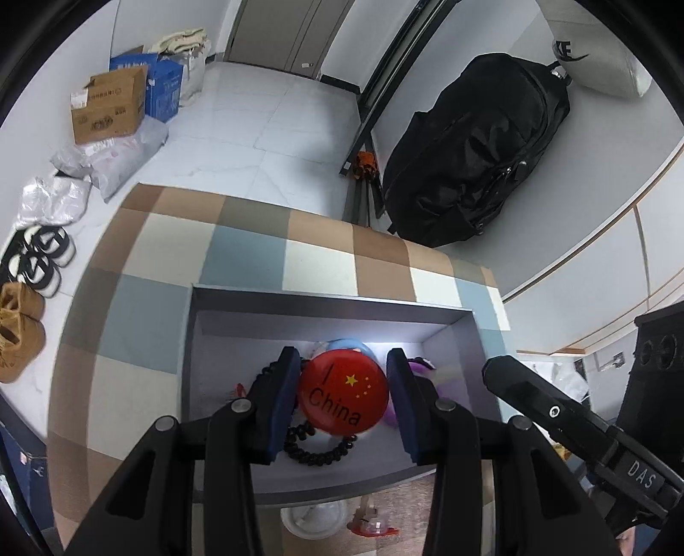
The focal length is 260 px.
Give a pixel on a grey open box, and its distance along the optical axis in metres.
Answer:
[325, 302], 0.134 metres

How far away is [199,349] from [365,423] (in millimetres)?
100

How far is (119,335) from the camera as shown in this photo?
12.3 centimetres

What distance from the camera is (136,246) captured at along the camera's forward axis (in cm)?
15.5

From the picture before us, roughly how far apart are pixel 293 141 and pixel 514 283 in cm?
107.3

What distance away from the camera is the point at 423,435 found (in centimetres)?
6.7

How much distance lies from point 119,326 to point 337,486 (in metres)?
0.172

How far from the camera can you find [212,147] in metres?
0.835

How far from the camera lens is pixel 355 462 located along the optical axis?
14.5cm

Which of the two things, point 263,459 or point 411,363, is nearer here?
point 263,459

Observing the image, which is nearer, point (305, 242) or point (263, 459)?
point (263, 459)

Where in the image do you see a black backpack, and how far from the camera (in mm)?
(474, 145), 319 mm

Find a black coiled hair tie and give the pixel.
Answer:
(318,458)

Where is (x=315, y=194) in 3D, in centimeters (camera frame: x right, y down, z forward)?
(-9.4, -35.3, 91.3)

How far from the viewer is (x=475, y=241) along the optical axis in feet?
1.598

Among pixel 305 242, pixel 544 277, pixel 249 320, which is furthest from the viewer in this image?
pixel 544 277

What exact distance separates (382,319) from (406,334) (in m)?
0.040

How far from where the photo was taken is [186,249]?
174mm

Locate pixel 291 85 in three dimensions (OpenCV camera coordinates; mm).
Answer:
(-360, -1472, 1436)

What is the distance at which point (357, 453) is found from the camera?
148 mm
